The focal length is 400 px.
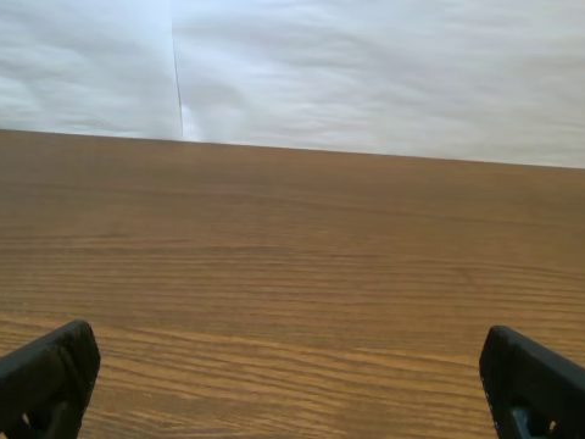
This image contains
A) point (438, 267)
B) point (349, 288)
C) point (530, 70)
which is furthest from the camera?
point (530, 70)

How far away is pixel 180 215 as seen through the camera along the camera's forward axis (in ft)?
1.526

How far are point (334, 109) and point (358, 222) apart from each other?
22.0 cm

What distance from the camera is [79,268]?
1.238ft

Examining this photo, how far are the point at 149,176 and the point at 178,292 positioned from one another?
242 millimetres

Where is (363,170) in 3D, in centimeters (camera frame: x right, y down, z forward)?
(10.4, -7.2, 58.4)

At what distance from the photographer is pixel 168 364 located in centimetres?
29.0

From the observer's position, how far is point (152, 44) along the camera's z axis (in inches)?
22.59

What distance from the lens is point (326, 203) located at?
49.8 cm

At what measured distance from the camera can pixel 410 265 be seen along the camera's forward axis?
1.313 ft

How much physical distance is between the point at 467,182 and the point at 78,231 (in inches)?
19.67

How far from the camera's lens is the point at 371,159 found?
61.5 cm

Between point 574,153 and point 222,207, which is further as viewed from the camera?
point 574,153

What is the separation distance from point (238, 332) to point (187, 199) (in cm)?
22.9

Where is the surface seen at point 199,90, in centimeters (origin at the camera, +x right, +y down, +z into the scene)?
(-14.1, -19.5, 60.5)

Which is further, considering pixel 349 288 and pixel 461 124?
pixel 461 124

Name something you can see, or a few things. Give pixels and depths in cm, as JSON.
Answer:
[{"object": "pale wall", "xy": [386, 73], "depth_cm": 56.9}]

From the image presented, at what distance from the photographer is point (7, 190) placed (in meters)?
0.496
